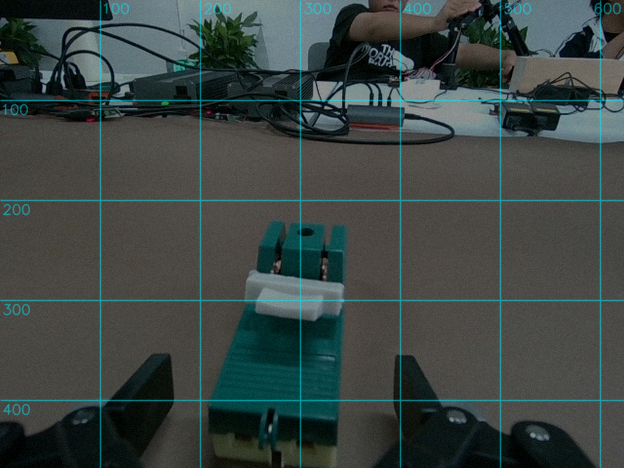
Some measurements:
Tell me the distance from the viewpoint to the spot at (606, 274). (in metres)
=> Roughly 0.249 m.
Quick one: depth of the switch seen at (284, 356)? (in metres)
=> Roughly 0.142 m.
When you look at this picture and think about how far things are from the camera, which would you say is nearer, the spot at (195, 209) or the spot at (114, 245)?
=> The spot at (114, 245).
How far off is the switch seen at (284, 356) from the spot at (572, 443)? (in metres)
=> Roughly 0.090 m.
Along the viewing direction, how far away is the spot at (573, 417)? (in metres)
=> Roughly 0.156 m.
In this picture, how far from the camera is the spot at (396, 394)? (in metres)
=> Roughly 0.146 m.
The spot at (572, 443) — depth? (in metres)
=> Roughly 0.094 m.
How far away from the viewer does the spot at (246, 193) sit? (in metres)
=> Roughly 0.356 m.
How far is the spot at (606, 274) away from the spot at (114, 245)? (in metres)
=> Roughly 0.338 m.
